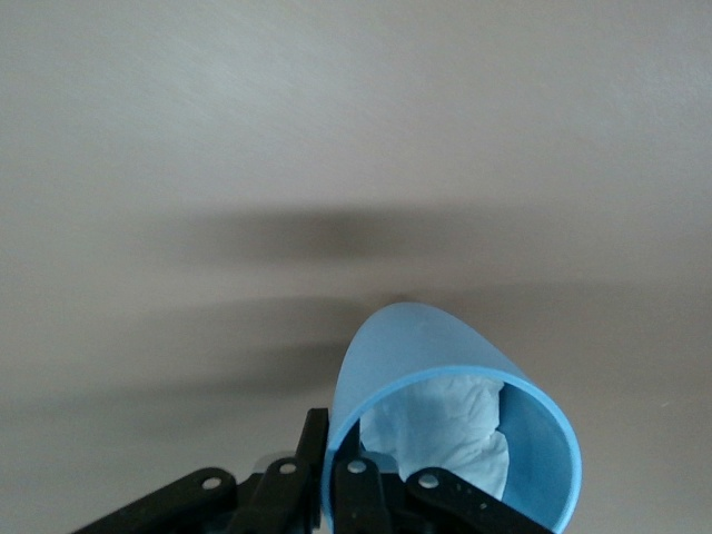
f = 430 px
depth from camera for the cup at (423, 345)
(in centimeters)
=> ~15.2 cm
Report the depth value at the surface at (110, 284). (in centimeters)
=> ~23.0 cm
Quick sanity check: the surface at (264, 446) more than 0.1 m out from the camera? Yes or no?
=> Yes
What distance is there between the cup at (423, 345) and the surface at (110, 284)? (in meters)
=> ~0.175 m
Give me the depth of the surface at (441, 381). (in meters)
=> ~0.176 m
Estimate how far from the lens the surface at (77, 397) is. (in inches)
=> ~9.6 in
